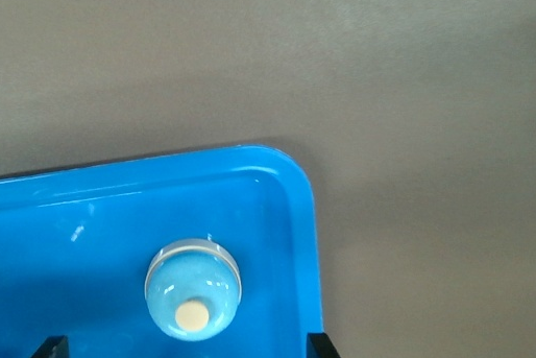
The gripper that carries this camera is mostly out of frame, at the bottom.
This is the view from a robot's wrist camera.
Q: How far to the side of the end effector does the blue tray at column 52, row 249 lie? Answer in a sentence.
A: I'd say 9.6 cm to the left.
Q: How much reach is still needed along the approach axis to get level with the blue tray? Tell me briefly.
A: 10.9 cm more.
